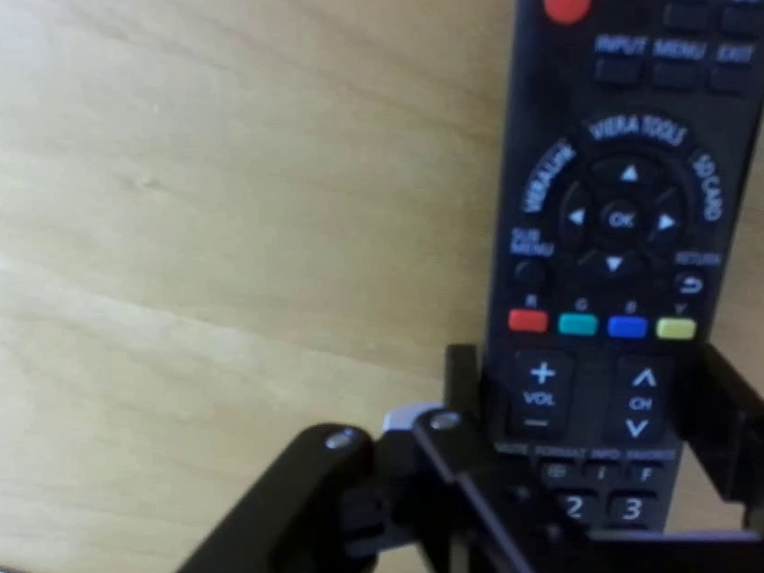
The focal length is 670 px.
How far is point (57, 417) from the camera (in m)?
0.186
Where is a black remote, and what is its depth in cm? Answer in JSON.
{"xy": [644, 61], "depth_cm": 12.9}
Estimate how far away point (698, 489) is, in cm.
19.9
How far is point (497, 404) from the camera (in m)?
0.156
